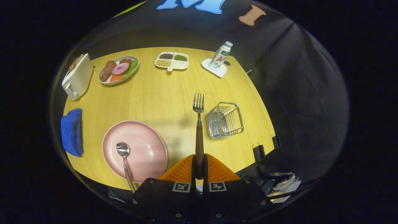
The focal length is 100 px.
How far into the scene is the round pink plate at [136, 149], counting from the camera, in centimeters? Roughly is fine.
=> 23 cm
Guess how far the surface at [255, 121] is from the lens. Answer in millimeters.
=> 428 mm
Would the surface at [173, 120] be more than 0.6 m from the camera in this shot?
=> no
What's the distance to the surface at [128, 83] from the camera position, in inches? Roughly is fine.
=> 12 in
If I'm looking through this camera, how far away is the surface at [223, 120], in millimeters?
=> 353 mm
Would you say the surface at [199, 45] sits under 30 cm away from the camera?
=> no
